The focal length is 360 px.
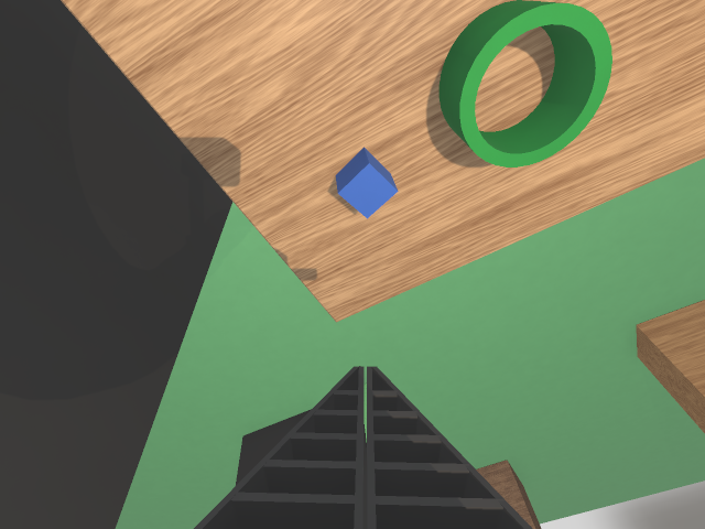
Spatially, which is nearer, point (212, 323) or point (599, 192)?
point (599, 192)

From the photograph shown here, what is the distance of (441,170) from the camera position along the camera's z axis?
309 mm

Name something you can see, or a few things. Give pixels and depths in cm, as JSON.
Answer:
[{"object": "cube", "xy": [365, 183], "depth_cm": 27.4}]

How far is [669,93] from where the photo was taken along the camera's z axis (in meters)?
0.29

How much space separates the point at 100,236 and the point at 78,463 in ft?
0.97

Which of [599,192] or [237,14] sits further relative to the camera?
[599,192]

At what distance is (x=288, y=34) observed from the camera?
9.44 inches

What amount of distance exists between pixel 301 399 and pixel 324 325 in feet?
1.86

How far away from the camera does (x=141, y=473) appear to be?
2.22m

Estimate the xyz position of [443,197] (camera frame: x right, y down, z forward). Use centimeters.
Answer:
(8.2, -6.0, 32.5)

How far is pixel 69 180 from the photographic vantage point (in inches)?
20.13

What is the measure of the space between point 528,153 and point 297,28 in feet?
0.58

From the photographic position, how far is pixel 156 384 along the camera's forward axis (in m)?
0.49

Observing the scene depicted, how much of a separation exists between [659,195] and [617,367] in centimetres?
110.4

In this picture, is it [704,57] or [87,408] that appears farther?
[87,408]

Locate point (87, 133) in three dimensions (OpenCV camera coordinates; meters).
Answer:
(-0.424, -0.209, 0.580)

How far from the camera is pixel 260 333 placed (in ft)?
5.14

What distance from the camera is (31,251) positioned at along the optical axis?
16.53 inches
